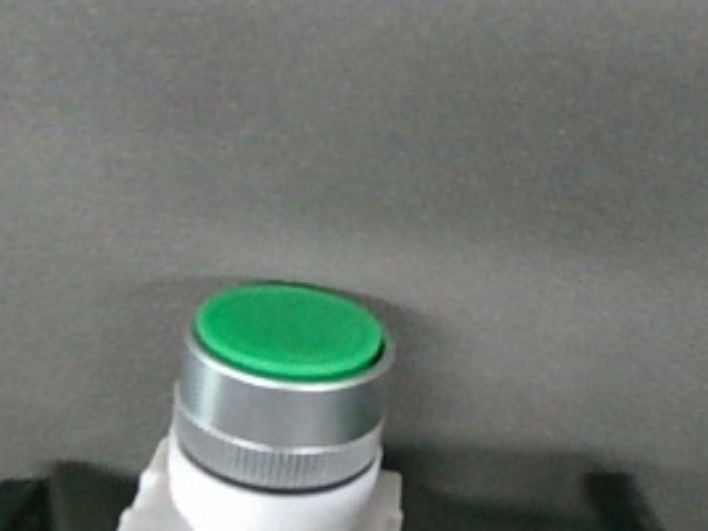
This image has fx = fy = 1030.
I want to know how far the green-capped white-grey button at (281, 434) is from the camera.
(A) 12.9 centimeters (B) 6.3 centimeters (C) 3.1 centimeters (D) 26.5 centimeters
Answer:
(A) 12.9 centimeters
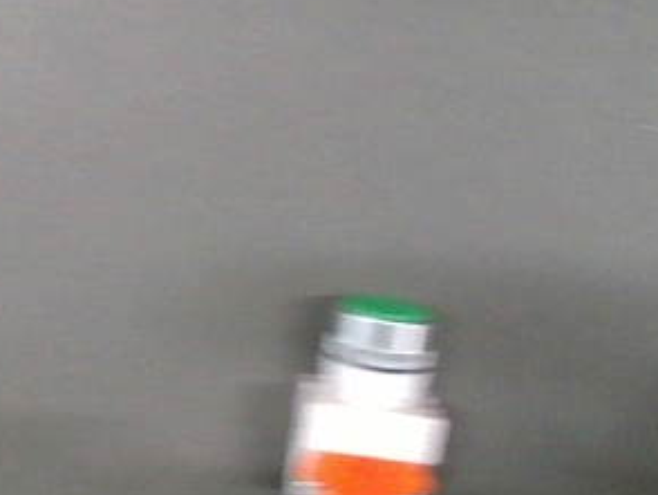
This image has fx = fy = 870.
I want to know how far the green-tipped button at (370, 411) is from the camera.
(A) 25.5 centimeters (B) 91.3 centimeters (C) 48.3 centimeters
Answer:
(A) 25.5 centimeters
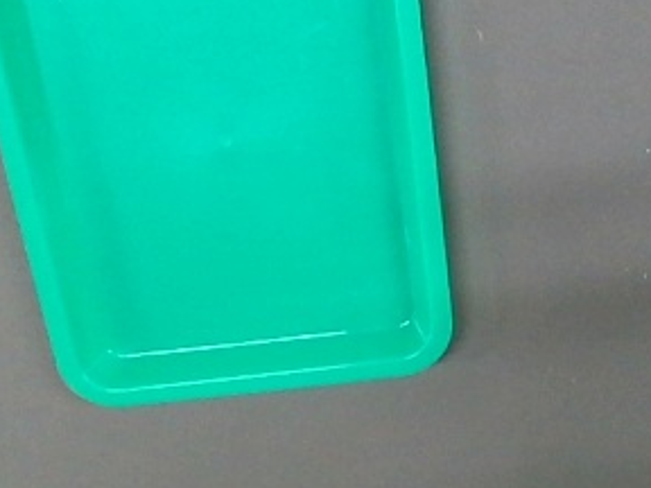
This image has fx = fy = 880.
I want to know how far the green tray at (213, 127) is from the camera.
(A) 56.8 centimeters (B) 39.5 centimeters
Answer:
(A) 56.8 centimeters
